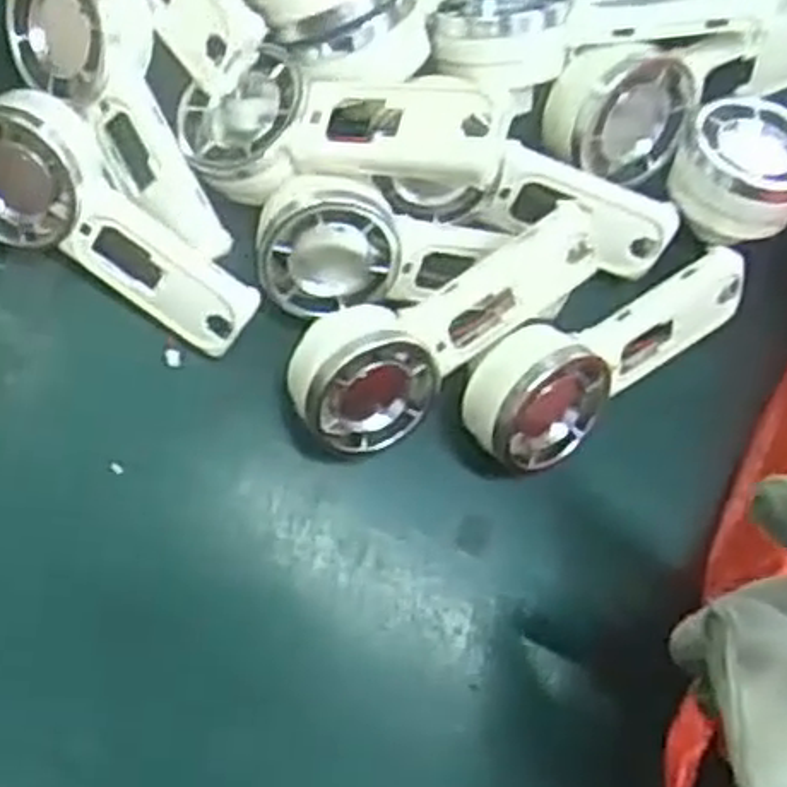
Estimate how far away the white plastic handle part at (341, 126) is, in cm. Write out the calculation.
Edges: (176, 132), (501, 111)
Physical size ~ 8.7 cm
Apparent size = sqrt((501 - 176)**2 + (132 - 111)**2) = 326 px
Focal length ~ 1090 px
Distance = focal length * physical size / apparent size = 1090 * 8.7 / 326 = 29.1 cm
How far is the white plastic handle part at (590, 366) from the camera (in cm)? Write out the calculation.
Edges: (486, 453), (729, 247)
Physical size ~ 9.2 cm
Apparent size = sqrt((729 - 486)**2 + (453 - 247)**2) = 319 px
Distance = focal length * physical size / apparent size = 1090 * 9.2 / 319 = 31.4 cm
